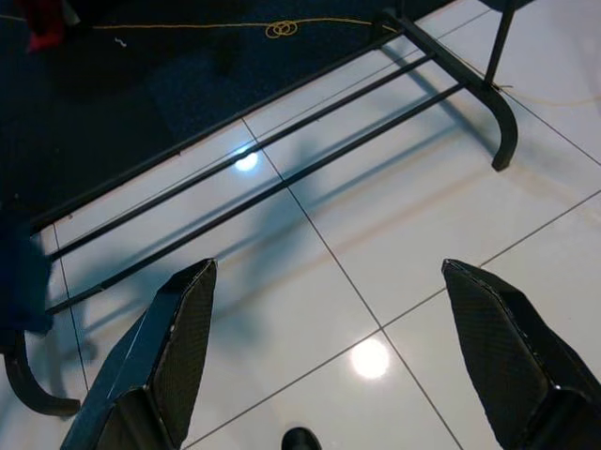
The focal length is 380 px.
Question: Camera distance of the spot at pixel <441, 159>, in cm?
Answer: 82 cm

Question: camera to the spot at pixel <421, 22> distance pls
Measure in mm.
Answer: 1038 mm

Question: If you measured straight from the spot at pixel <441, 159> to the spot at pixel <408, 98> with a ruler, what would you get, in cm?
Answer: 19 cm

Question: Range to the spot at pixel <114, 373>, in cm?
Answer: 7 cm

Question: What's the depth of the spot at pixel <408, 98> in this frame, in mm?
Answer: 906 mm

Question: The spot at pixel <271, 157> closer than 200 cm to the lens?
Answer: yes

